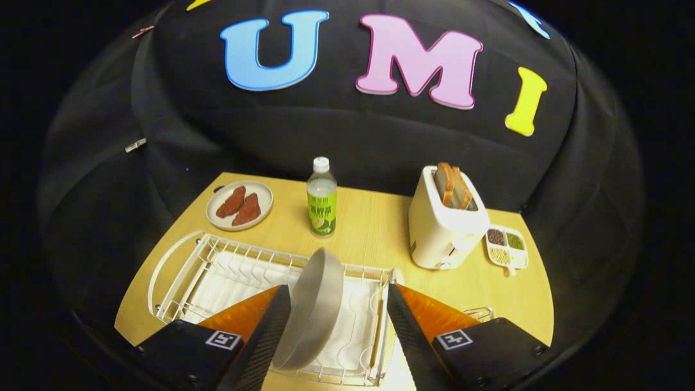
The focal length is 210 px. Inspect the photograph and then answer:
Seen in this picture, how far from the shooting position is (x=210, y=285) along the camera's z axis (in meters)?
0.33

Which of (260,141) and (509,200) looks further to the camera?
(509,200)

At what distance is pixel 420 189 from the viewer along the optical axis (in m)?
0.47

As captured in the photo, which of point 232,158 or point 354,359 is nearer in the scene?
point 354,359

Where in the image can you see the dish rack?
(185,274)

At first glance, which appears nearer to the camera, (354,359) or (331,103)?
(354,359)

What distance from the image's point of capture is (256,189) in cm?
58.2

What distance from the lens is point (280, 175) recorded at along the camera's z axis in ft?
2.29

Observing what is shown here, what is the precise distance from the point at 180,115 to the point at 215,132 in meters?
0.20

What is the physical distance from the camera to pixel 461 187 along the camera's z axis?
38.4 centimetres

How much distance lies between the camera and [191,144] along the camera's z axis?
2.066 ft

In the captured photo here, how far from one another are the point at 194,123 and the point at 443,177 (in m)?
0.81

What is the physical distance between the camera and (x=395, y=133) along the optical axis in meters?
0.58

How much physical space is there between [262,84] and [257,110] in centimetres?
9.7

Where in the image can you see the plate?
(313, 309)

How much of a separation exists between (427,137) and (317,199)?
40.5 centimetres

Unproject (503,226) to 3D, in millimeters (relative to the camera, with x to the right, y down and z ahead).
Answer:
(502, 105, 528)

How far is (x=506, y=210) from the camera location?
750 mm

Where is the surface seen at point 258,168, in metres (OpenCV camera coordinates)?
(-0.314, -0.112, 0.689)
